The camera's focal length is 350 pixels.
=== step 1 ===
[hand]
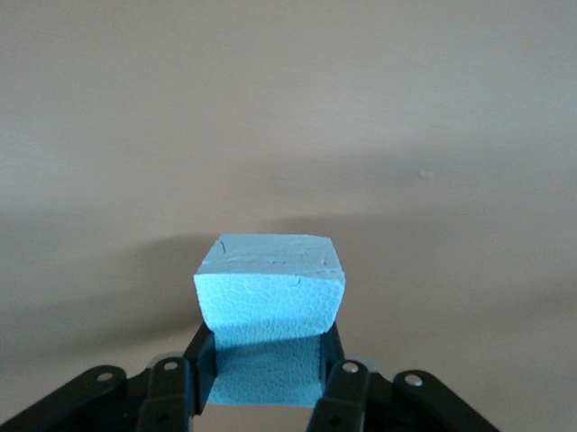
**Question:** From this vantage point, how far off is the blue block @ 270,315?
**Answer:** 0.132 meters

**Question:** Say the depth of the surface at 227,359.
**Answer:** 0.139 meters

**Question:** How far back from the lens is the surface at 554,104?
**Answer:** 0.320 meters

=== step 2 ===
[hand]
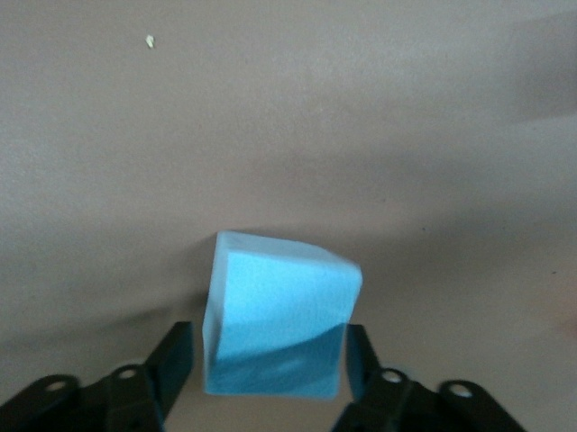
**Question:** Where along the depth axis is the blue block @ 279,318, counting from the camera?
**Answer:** 0.149 meters

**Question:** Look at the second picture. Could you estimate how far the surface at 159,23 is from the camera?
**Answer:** 0.173 meters

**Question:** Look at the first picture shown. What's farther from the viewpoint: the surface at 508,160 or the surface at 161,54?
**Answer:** the surface at 508,160

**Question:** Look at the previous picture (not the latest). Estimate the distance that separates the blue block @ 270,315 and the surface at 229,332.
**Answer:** 0.018 meters

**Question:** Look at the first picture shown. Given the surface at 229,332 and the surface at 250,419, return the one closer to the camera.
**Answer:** the surface at 229,332

